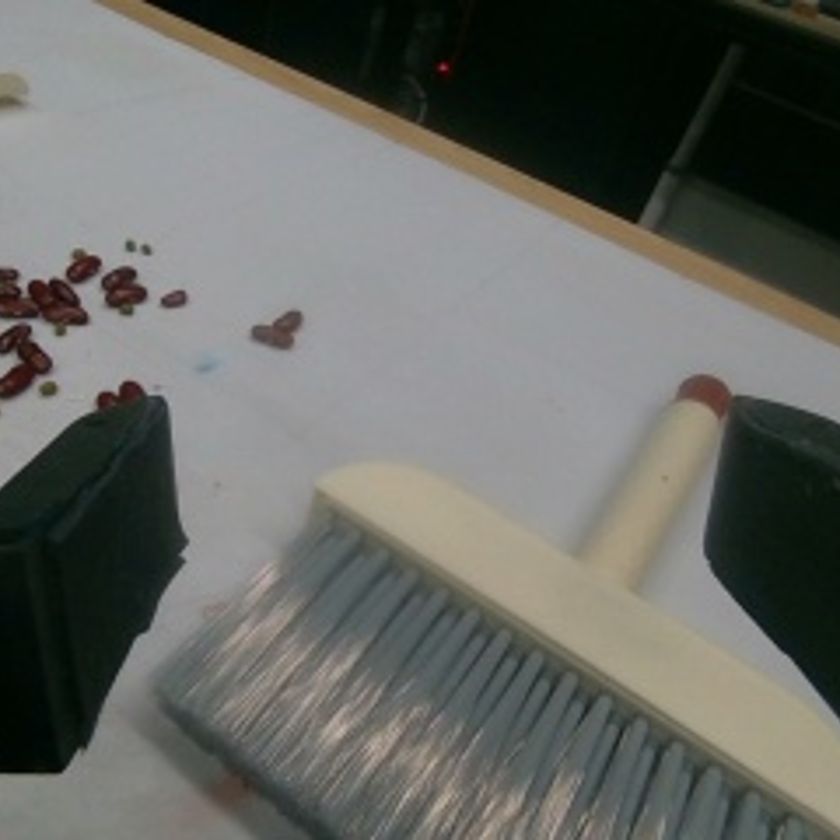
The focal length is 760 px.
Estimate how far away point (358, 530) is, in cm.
22.9
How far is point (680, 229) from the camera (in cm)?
168.6
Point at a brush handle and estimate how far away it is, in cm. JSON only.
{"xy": [666, 470], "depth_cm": 29.0}
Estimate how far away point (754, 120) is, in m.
1.504
